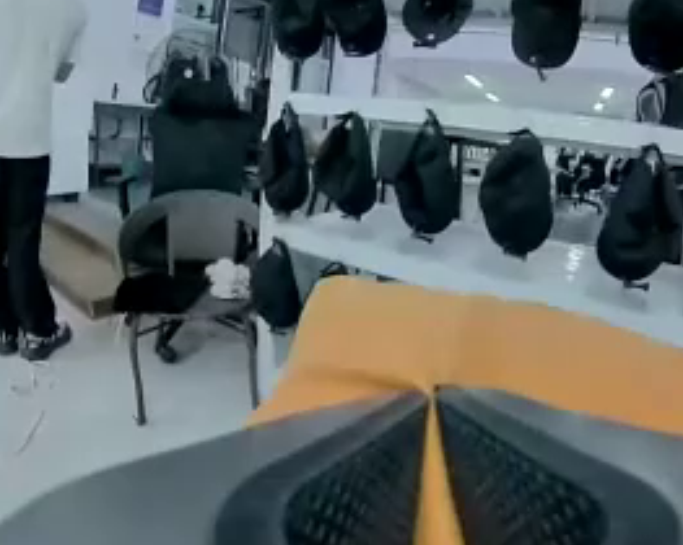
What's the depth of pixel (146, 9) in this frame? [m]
3.301 m
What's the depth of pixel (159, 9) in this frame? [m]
3.408 m
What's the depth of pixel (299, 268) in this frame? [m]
1.110 m
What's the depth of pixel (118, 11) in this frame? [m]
3.061 m
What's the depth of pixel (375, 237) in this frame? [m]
1.065 m
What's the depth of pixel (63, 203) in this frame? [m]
3.042 m
